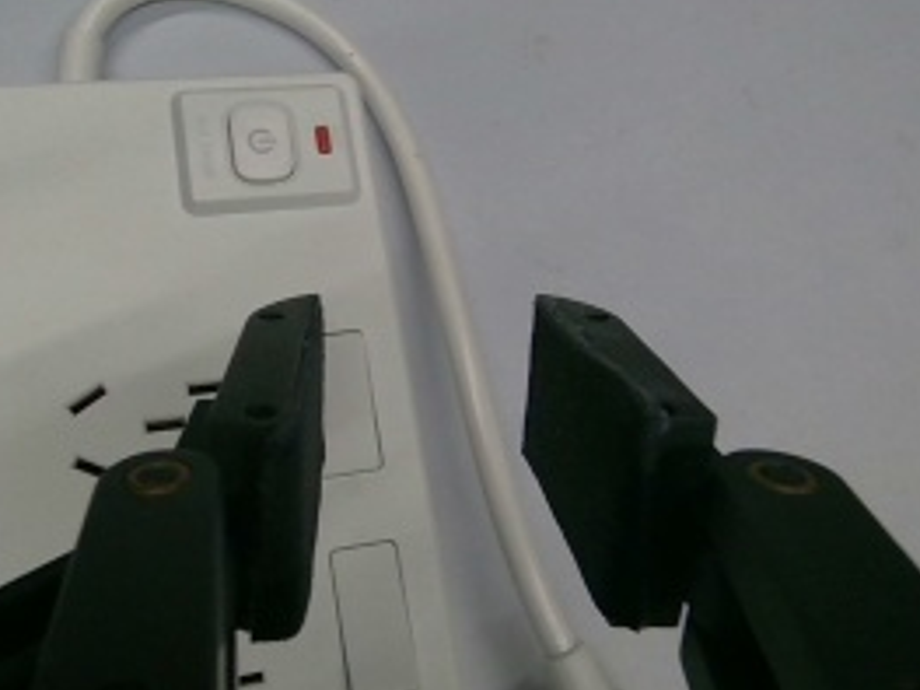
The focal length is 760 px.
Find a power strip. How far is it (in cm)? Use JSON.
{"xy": [176, 204], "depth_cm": 16.2}
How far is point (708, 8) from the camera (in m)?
0.23
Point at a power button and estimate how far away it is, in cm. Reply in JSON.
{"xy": [264, 152], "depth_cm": 16.6}
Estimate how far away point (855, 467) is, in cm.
20.6
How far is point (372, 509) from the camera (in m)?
0.15
